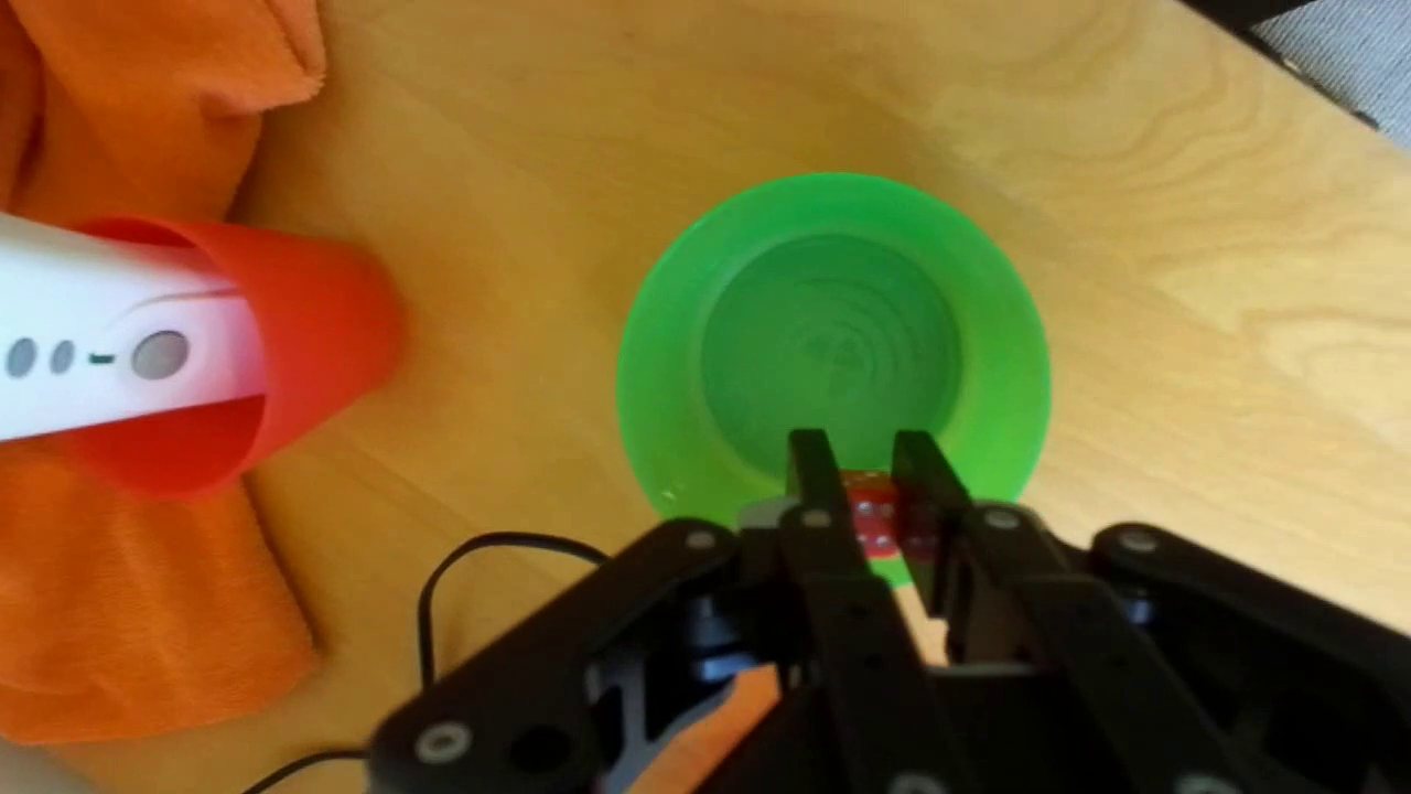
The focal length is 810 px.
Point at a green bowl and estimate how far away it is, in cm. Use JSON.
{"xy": [835, 315], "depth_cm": 26.2}
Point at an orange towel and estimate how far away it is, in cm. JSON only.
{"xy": [154, 632], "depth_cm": 30.0}
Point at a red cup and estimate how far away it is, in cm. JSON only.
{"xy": [315, 288], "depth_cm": 24.4}
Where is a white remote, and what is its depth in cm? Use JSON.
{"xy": [129, 334], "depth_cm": 20.6}
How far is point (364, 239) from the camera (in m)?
0.28
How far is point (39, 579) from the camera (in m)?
0.29
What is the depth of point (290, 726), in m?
0.34
